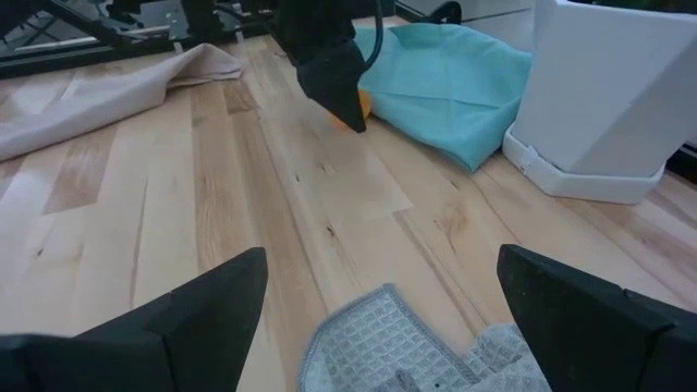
How far in front of the end effector tip, along its axis, is the grey cloth located at (376, 352)? A rough figure will do. Answer in a sentence.
The approach-axis offset between the TCP and the grey cloth located at (376, 352) is 5 cm.

Should the arm shift up or down, in the image from its camera, to be aimed at the grey cloth located at (376, 352)? Answer in a sentence.
Aiming the end effector at the grey cloth located at (376, 352) requires, in the camera image, a move down.

